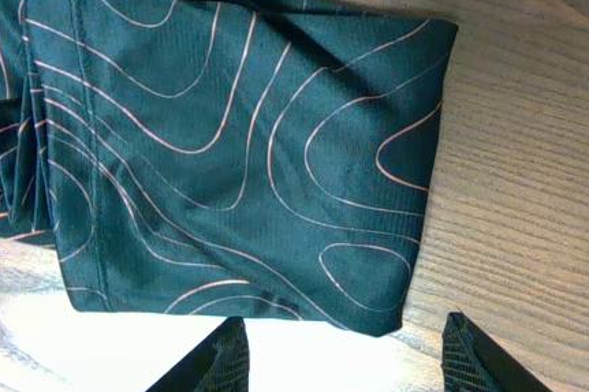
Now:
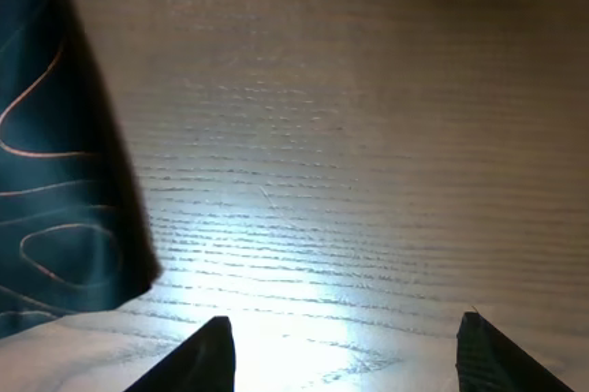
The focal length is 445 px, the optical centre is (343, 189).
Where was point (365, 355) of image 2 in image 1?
hidden
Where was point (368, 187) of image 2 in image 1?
[543, 224]
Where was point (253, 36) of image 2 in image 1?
[482, 58]
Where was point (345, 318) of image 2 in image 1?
hidden
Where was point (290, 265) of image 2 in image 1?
[447, 280]
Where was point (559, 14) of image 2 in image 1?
out of view
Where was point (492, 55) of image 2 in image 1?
out of view
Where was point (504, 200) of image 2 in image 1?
out of view
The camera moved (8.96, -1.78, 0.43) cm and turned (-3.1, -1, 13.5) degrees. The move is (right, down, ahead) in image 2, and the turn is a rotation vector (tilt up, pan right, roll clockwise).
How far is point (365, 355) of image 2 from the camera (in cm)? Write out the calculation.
In image 1: hidden, so can't triangulate
Depth by eye: about 22.8 cm
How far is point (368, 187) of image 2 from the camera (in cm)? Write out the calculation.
In image 1: (543, 224)
Lens distortion: small
Corrected for the turn = (543, 224) rotated by (3.1, 1, -13.5) degrees = (552, 151)
Shift in x = 552 - 368 = 184 px
Pixels from centre = 552 - 343 = 209 px
Depth = (focal length * move right - pixels from centre * move ahead) / shift = (445 * 8.96 - 209 * 0.43) / 184 = (3987.2 - 89.87) / 184 = 3897.33 / 184 = 21.2 cm
